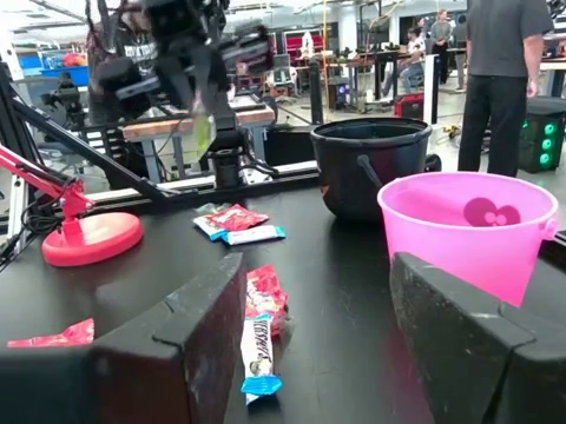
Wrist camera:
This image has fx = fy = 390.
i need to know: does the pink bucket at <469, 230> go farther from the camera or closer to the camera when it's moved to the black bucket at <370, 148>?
farther
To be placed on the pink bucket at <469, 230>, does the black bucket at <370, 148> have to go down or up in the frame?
down
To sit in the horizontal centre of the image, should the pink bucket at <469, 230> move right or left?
left
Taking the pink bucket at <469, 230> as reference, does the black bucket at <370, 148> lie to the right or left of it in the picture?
left
